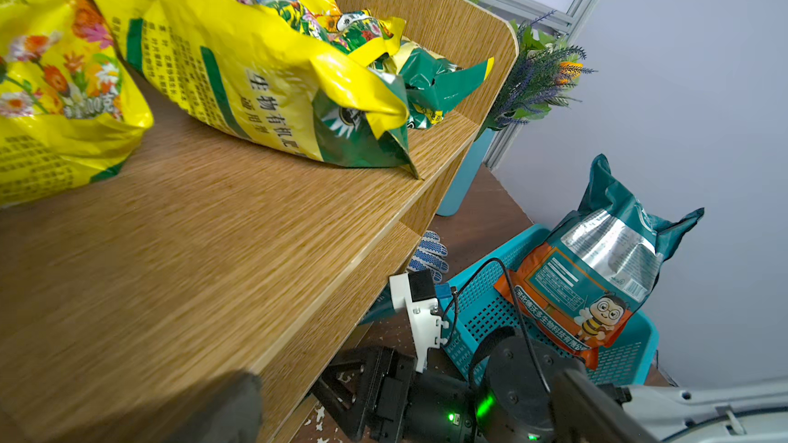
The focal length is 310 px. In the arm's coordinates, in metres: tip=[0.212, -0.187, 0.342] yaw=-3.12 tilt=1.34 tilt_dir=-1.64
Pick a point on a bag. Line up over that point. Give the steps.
Bag: at (586, 278)
Where the gripper would land: (395, 393)
Gap right in the picture ≈ 0.343 m
Gap up in the picture ≈ 0.239 m
Picture right, in the arm's axes = (cos(yaw), sin(yaw)) = (cos(-3.12), sin(-3.12)) = (-1.000, -0.022)
Picture up, in the arm's axes = (-sin(yaw), cos(yaw)) = (0.022, -1.000)
Move = gap right * picture right + gap up * picture up = 0.343 * (-1.000, -0.022) + 0.239 * (0.022, -1.000) = (-0.338, -0.247) m
New position = tip + move = (0.212, -0.187) + (-0.338, -0.247) = (-0.126, -0.434) m
Distance to move = sqrt((-0.338)^2 + (-0.247)^2) = 0.419 m
Lined up to begin with (within 0.02 m)? 0.419 >= 0.02, so no
